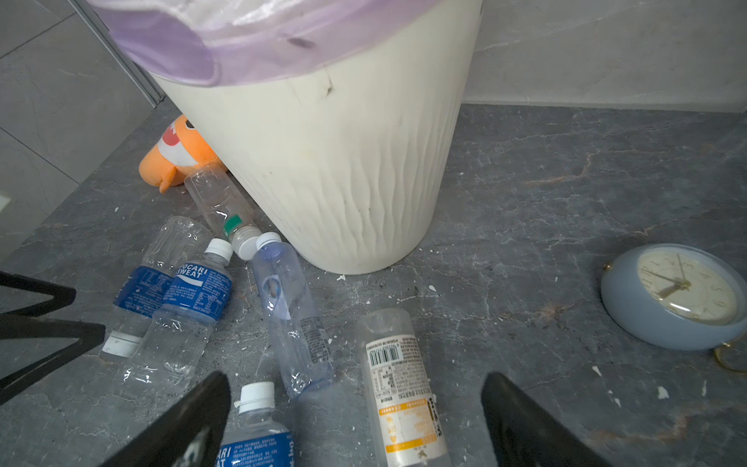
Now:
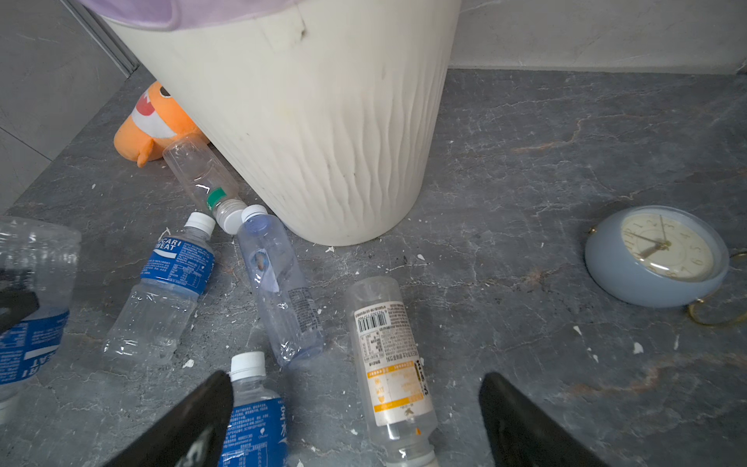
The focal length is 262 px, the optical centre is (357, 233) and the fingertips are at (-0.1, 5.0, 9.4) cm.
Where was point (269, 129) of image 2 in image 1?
[291, 169]
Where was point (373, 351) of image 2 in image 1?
[385, 386]
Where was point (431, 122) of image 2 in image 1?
[443, 160]
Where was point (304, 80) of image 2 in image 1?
[327, 128]
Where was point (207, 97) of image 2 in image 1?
[236, 140]
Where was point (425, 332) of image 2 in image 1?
[438, 367]
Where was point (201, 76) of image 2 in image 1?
[233, 124]
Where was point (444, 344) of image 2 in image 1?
[457, 380]
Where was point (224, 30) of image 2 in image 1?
[258, 87]
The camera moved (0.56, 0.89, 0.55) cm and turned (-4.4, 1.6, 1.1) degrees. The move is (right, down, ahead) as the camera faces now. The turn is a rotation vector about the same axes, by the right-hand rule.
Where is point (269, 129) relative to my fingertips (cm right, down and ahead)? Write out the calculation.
In image 1: (291, 169)
Lens distortion: small, but non-square pixels can throw off triangulation
Depth: about 16.2 cm
Right of the camera: about -5.4 cm
Down from the camera: about -6.0 cm
From the fingertips = (right, down, depth) - fingertips = (-5.4, -6.0, 16.2) - (-0.1, 5.0, 9.4) = (-5.3, -11.0, 6.8) cm
Between the fingers? no
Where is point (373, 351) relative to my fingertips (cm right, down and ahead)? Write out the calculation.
In image 1: (385, 386)
Lens distortion: small
With the camera's turn undone = (385, 386) rotated by (4.4, -1.6, -1.1) degrees = (379, 359)
Disparity in y = 359 - 351 = 8 px, too small to triangulate
Depth: about 21.9 cm
Right of the camera: about 1.4 cm
Down from the camera: about 9.2 cm
From the fingertips = (right, down, depth) - fingertips = (1.4, 9.2, 21.9) - (-0.1, 5.0, 9.4) = (1.5, 4.2, 12.5) cm
Between the fingers? no
